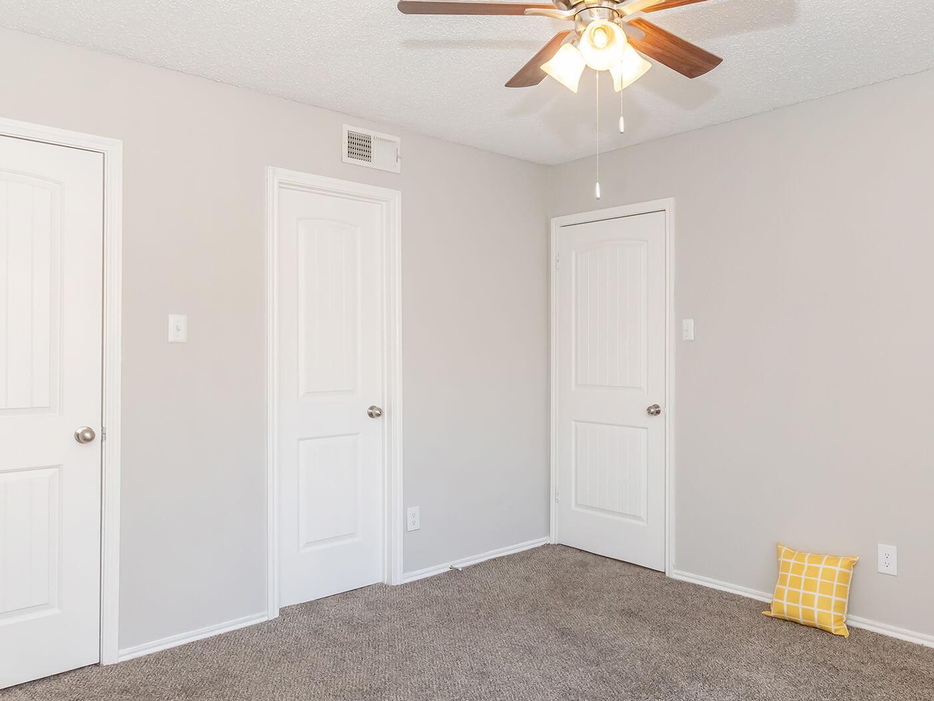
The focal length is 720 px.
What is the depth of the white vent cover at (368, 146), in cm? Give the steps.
Endpoints: (344, 143), (400, 157)
Real size ≈ 30.0 cm
Size in the image = √((400 − 344)² + (157 − 143)²) = 58 px
Distance = focal length × real size / size in the image = 720 × 30.0 / 58 = 372.4 cm
